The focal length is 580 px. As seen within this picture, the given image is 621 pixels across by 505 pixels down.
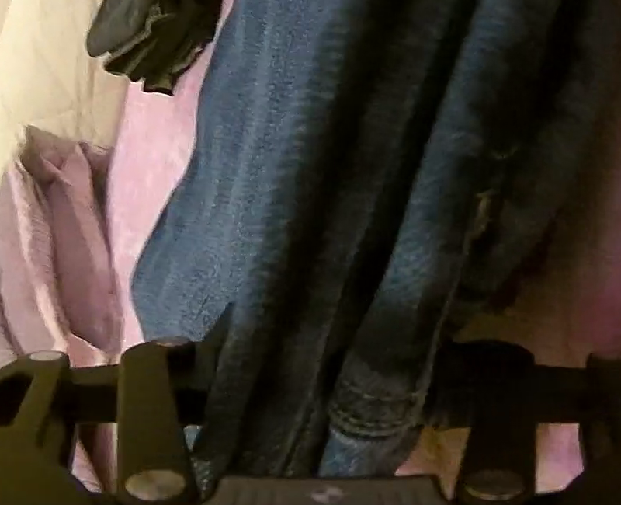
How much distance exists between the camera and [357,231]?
3.95 inches

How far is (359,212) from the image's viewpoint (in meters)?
0.100

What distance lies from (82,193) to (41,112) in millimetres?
174

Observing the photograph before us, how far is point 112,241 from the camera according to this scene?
898 millimetres

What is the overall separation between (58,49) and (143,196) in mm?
382

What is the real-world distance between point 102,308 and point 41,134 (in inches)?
15.25

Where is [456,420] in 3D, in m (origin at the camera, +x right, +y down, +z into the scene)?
(0.027, 0.032, 0.103)

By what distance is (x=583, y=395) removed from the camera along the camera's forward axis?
0.087 m

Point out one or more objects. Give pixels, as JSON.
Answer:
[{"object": "jeans", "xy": [376, 72]}]

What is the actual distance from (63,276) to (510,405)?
85.8cm

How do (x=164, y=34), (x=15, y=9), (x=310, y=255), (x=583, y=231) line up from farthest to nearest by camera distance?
1. (x=15, y=9)
2. (x=164, y=34)
3. (x=583, y=231)
4. (x=310, y=255)

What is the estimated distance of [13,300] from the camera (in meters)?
0.818

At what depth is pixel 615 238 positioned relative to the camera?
0.449 ft

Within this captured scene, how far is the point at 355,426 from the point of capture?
0.360 ft

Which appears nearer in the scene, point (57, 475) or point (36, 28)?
point (57, 475)

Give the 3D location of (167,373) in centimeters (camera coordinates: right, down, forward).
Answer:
(-2.4, 2.1, 9.6)

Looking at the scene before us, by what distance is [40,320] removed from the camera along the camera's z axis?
782mm

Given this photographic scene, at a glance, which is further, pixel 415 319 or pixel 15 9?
pixel 15 9
